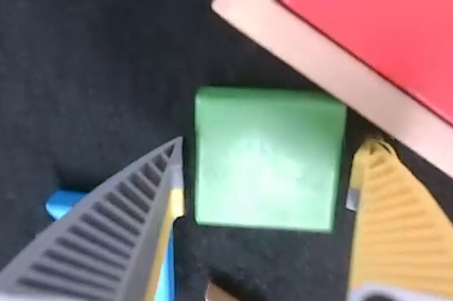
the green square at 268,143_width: 33 mm
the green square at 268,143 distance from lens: 111 mm
